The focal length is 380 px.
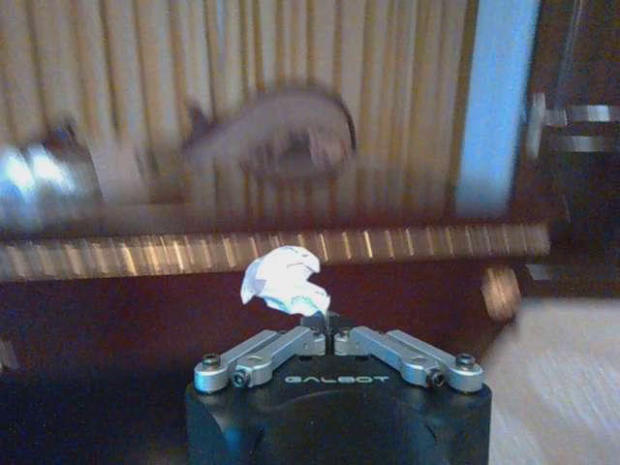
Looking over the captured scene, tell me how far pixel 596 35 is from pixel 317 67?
140.7cm

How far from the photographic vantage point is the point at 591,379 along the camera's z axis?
137.2 centimetres

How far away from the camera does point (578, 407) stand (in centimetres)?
123.6

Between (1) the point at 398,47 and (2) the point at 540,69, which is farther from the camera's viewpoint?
(1) the point at 398,47

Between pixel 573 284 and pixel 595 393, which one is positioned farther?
pixel 573 284

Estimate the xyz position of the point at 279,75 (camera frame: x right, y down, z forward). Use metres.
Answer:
(-0.166, -0.996, 2.340)

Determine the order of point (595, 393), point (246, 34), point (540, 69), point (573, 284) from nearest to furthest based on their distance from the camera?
point (595, 393) → point (540, 69) → point (573, 284) → point (246, 34)

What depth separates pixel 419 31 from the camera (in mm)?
2411

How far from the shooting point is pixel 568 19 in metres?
1.596

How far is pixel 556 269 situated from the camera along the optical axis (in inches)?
74.82

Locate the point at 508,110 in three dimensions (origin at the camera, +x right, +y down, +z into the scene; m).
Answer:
(0.989, -0.611, 1.842)

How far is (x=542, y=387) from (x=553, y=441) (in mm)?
256

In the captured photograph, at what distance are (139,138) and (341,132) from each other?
48.72 inches

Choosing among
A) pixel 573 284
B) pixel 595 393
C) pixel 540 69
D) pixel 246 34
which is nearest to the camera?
pixel 595 393

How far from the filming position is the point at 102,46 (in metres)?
2.090

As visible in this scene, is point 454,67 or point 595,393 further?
point 454,67

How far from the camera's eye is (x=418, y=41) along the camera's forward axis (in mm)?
2424

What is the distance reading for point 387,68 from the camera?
8.006ft

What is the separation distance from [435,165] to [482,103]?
0.672 m

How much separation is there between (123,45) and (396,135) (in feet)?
5.756

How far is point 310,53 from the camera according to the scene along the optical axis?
2.334m

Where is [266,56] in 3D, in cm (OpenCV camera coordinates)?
(-23.9, -108.9, 229.1)

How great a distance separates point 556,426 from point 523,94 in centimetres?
138.5
